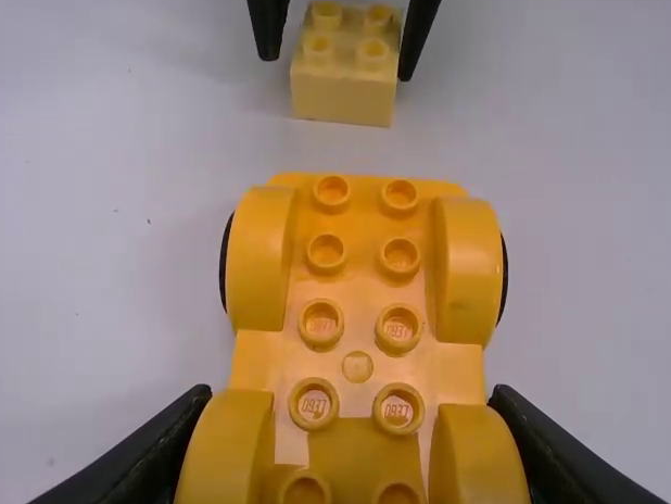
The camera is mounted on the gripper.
Estimate depth: the spot at column 622, row 63. Use a full sentence.
The z-distance from the camera to the spot at column 622, row 63 is 15 cm.
How much farther into the scene does the spot at column 209, row 155 lie than the spot at column 111, row 423? Use a full sentence.
The offset in depth of the spot at column 209, row 155 relative to the spot at column 111, row 423 is 3 cm.
Report the depth value at the spot at column 238, row 146. Use a full sentence.
The photo places the spot at column 238, row 146 at a depth of 13 cm.
Camera distance of the spot at column 96, row 96? Use a full sentence.
Relative to the camera, the spot at column 96, row 96 sits at a depth of 14 cm.
Does the spot at column 245, row 37 fall at a range of less than 30 cm from the camera?
yes
Estimate the camera's range to the spot at column 260, row 130. Use a full sentence.
The distance between the lens and the spot at column 260, row 130 is 14 cm.
